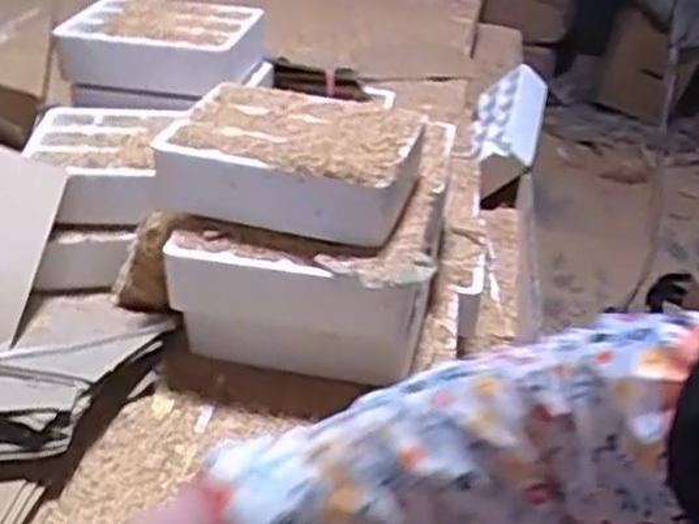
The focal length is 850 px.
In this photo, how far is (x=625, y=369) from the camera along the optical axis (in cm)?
32.8

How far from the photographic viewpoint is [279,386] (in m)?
0.920

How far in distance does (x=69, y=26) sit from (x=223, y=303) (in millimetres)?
577

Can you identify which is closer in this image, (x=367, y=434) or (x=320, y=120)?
(x=367, y=434)

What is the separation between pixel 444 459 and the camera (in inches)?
13.98

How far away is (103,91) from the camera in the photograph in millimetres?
1202

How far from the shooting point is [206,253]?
83.4 cm

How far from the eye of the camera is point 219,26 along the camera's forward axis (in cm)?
120.1

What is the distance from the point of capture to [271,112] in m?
0.923

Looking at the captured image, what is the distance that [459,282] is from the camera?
3.541ft

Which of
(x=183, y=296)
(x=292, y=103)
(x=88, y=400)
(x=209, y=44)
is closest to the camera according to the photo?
(x=88, y=400)

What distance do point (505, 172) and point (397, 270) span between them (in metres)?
0.871

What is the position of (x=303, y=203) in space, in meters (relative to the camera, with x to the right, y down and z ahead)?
(-0.045, -0.057, 0.831)

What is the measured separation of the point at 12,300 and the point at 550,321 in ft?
6.439

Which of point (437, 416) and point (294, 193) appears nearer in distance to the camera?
point (437, 416)

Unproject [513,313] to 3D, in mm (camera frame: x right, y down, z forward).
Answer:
(272, 86, 1413)

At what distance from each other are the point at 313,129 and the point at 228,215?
12.8 centimetres

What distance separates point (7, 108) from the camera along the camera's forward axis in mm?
1039

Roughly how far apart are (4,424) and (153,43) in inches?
23.66

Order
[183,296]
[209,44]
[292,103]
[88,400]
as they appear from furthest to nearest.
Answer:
[209,44]
[292,103]
[183,296]
[88,400]

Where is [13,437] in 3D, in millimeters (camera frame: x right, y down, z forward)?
(-292, 153, 734)

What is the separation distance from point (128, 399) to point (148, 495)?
117 millimetres

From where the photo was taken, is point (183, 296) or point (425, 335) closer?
point (183, 296)
